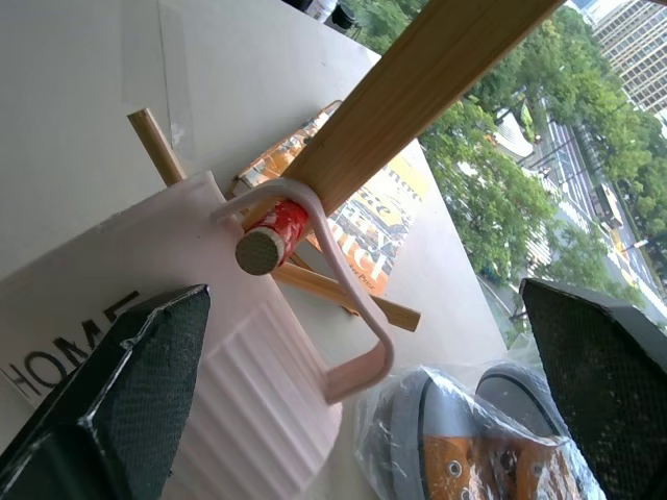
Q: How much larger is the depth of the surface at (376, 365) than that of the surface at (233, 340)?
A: I'd say 1.1 inches.
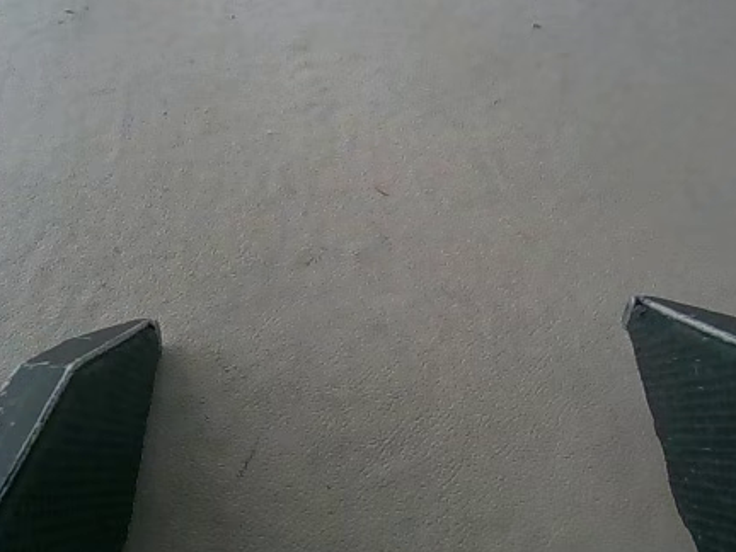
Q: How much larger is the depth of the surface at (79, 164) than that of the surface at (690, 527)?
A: I'd say 1.4 inches.
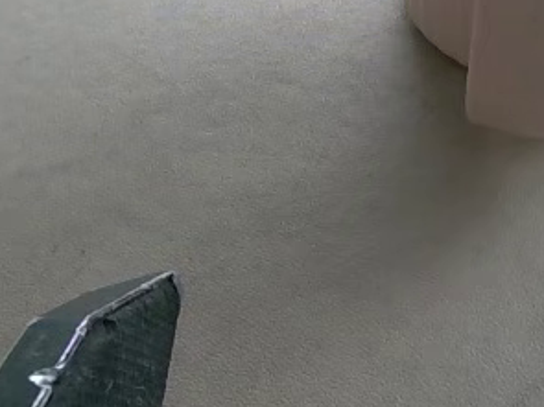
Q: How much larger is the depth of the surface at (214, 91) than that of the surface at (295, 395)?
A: I'd say 1.9 inches.
